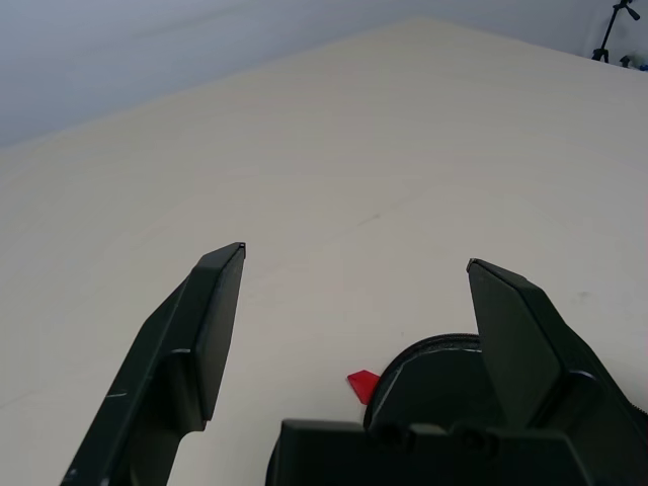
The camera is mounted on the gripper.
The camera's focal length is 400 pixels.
What's farther from the viewpoint: pixel (556, 276) or pixel (572, 431)?
=> pixel (556, 276)
Say the depth of pixel (372, 334). (Unit: millimeters) Roughly is fine. Leave out the unit.
=> 340
is pixel (642, 242) closer than 560 mm to the camera
=> yes
What is the distance between the camera and pixel (383, 281)? (Unit: millimeters) Roughly is fine. Leave out the unit.
=> 380
